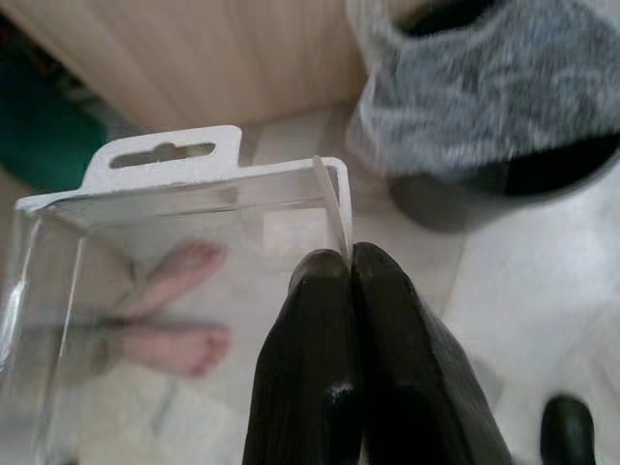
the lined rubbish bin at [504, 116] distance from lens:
45.4 cm
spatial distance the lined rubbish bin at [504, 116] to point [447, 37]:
12.7 cm
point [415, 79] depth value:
47.5 cm
